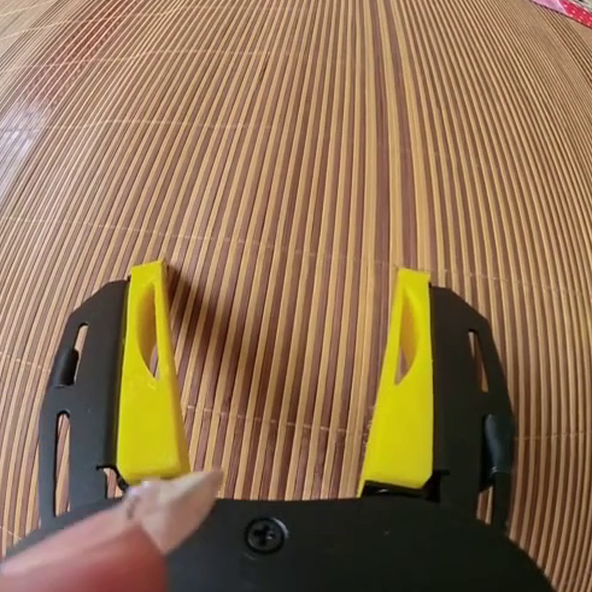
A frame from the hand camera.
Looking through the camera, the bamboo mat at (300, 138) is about twenty-two centimetres away.
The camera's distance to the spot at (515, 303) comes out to nineteen centimetres.
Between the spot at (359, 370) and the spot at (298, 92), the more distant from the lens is the spot at (298, 92).
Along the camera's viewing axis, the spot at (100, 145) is twenty-one centimetres out.
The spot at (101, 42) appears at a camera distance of twenty-six centimetres.
